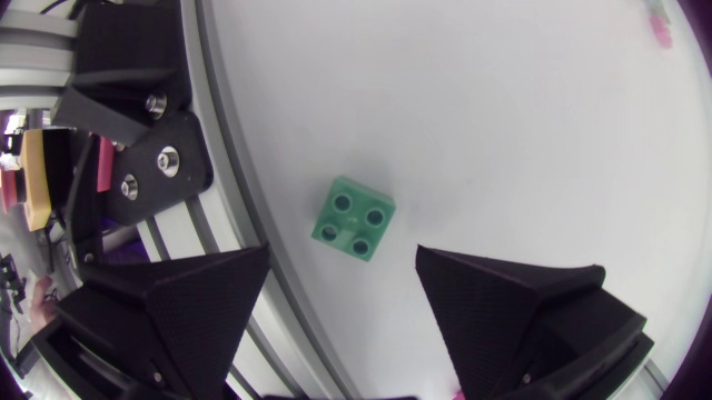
Input: How far away does pixel [452, 265] sit from the point where this was shot? I need it in cm. Leave out the unit.
Output: 7.6
Input: Now find how far pixel [452, 153] is from pixel [452, 265]. I need it in cm. Leave out the unit.
Output: 7.0
Input: What's the z-distance of pixel [452, 287] from the camera? I need it in cm. Leave out the unit.
Output: 7.5
Input: distance from pixel [292, 120] to pixel [452, 287]? I need it in cm. Leave out the unit.
Output: 11.2
